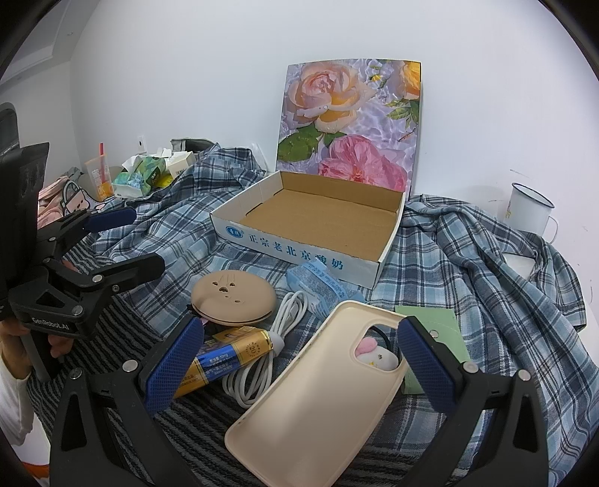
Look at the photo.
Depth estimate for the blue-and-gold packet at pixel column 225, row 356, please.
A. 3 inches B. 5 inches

B.

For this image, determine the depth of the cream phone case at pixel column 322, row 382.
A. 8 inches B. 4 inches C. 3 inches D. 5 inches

D.

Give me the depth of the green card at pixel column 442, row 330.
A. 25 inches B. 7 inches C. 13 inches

B.

